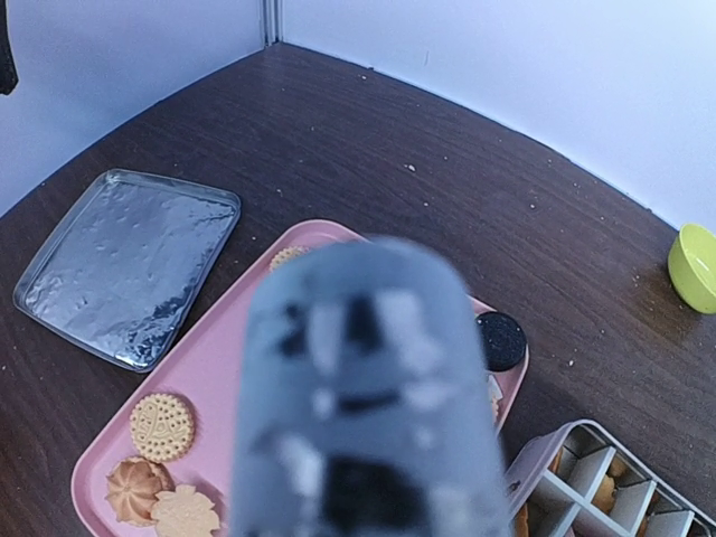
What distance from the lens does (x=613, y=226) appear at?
1.248ft

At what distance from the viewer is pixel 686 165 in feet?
1.176

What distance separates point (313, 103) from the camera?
461 mm

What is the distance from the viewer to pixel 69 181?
350mm

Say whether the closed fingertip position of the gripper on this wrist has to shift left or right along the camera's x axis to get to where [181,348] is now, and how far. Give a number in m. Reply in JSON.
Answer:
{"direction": "left", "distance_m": 0.132}

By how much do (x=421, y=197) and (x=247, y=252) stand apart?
0.175 metres

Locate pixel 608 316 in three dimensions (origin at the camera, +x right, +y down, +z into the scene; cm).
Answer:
(23.1, 4.8, 30.6)

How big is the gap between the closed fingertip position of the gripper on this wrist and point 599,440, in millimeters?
193

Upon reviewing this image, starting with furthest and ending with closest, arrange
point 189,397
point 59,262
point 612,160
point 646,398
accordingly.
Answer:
point 612,160 → point 59,262 → point 646,398 → point 189,397

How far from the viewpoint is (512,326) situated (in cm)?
26.7

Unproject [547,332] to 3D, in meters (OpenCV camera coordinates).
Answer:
(0.155, 0.057, 0.292)

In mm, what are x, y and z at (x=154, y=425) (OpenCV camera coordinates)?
(-138, 106, 210)

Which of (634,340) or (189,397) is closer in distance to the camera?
(189,397)

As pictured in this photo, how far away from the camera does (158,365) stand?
9.22 inches

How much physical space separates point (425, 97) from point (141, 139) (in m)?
0.383

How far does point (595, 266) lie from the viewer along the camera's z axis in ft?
1.118

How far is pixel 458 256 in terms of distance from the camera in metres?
0.330

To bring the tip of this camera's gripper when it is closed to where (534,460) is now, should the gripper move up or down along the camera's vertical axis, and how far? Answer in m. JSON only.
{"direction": "down", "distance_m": 0.066}

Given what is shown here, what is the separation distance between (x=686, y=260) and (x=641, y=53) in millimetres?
246

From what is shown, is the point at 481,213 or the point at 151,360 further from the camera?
the point at 481,213

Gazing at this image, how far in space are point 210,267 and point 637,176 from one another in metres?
0.533

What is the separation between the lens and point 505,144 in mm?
447

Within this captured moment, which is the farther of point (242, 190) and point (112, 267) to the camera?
point (242, 190)

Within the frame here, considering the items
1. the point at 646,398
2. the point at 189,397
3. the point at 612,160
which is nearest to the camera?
the point at 189,397

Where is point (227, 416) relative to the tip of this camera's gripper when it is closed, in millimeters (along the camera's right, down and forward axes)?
(-93, 47, 138)

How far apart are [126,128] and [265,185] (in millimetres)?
245

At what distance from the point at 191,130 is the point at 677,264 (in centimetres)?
58.0
